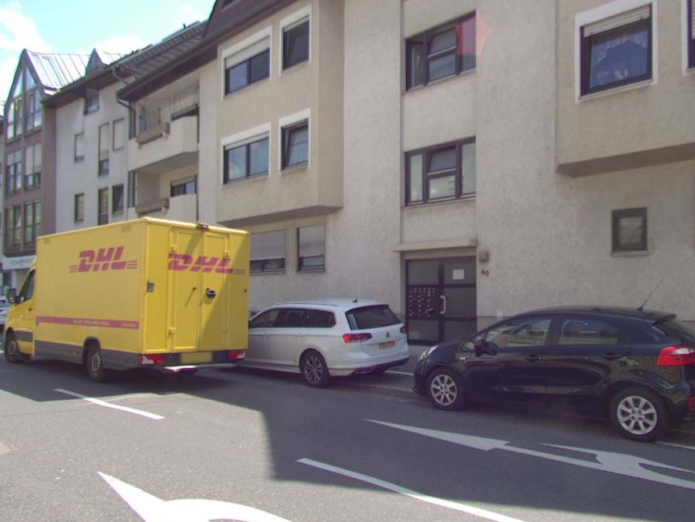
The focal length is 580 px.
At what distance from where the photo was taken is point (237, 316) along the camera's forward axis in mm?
10251

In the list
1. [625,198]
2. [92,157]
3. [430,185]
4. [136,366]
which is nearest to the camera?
[136,366]

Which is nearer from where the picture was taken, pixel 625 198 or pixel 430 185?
pixel 625 198

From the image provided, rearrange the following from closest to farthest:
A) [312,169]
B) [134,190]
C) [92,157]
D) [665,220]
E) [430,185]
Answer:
[665,220] < [430,185] < [312,169] < [134,190] < [92,157]

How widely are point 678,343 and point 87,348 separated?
30.6 ft

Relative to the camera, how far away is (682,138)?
9192 millimetres

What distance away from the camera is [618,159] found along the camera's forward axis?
9.94 meters

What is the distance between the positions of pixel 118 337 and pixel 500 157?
26.6 ft

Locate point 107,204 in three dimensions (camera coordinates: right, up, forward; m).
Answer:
(-10.52, 2.40, 25.75)

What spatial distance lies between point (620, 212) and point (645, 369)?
512cm

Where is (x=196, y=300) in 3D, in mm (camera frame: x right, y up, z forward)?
(-2509, -641, 9658)

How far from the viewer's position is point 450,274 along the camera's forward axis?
43.4 feet

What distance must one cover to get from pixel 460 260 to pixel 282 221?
630 cm

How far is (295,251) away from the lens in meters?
16.8

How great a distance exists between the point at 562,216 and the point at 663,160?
1991mm

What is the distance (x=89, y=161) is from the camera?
27095 millimetres

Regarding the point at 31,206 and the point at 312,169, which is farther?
the point at 31,206

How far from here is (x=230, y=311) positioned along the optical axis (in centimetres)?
1013

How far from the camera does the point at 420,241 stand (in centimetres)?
1374

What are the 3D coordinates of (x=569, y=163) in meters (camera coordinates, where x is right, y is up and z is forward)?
(3.98, 1.68, 10.40)

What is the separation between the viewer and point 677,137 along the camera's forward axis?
363 inches

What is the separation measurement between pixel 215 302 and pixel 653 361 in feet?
22.0

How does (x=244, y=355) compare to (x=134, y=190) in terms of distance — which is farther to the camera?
(x=134, y=190)
